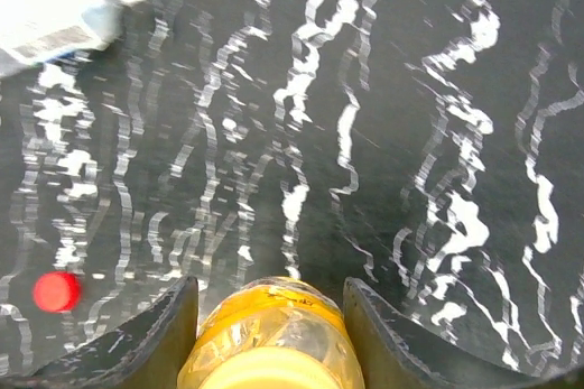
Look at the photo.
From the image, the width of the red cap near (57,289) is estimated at 0.04 m.
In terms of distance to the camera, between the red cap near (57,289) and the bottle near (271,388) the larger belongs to the red cap.
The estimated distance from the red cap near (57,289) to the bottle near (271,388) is 0.31 m.
